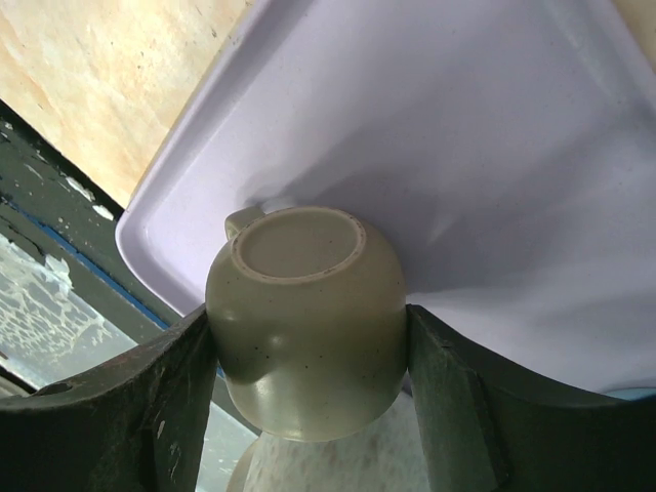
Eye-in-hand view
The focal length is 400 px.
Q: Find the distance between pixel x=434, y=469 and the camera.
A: 10.5 centimeters
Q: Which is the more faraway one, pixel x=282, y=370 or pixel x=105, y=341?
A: Pixel x=105, y=341
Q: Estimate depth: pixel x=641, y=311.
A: 12.2 centimeters
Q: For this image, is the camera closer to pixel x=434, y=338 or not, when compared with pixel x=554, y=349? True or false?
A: True
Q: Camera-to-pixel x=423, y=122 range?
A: 11.0 centimeters
